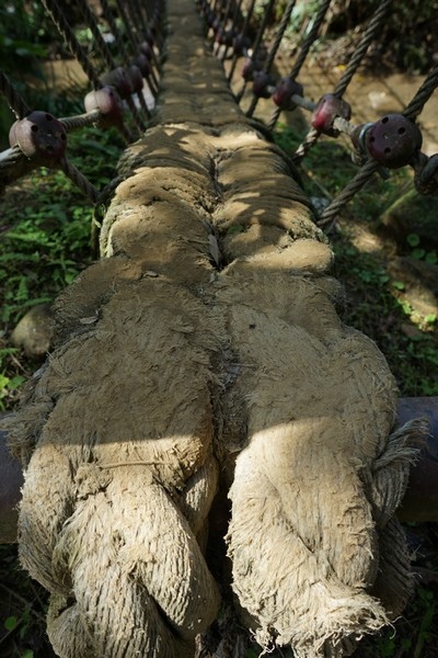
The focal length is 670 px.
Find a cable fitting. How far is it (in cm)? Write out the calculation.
Pixel: (39, 137)
Opposite edges: (14, 122), (64, 152)
Span in pixels = sqrt((64 - 14)^2 + (152 - 122)^2) = 58 px
True span ≈ 7.4 cm
Distance from the camera = focal length * true span / span in pixels = 670 * 7.4 / 58 = 85.5 cm
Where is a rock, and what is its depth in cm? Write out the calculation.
Pixel: (34, 331)
Opposite edges: (26, 355), (43, 304)
Span in pixels = sqrt((43 - 26)^2 + (355 - 304)^2) = 54 px
True span ≈ 10.1 cm
Distance from the camera = focal length * true span / span in pixels = 670 * 10.1 / 54 = 125.3 cm
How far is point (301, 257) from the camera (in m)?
0.794
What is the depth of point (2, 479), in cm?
61.8
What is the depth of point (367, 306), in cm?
157.2
